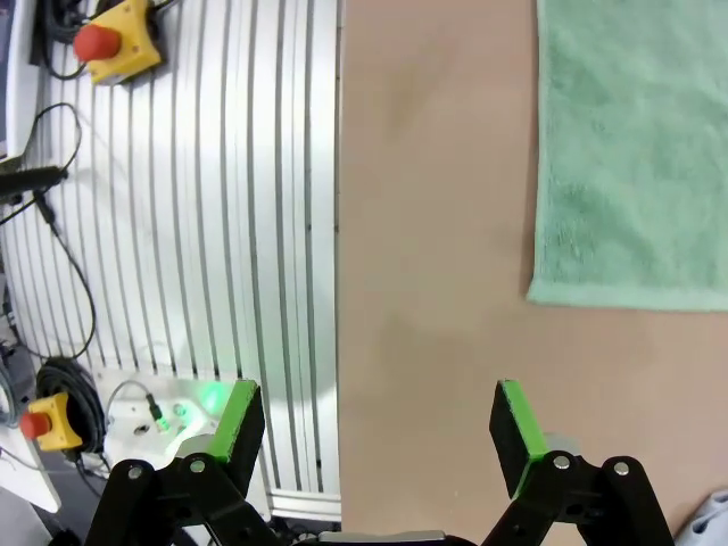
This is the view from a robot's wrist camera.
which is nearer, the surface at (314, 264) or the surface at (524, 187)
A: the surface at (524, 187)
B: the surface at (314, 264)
A
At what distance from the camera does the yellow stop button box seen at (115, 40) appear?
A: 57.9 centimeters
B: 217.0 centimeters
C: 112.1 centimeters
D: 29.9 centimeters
D
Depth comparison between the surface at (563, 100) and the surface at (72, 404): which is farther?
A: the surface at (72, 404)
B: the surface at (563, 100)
A
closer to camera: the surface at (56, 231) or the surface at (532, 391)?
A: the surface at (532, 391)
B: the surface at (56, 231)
A
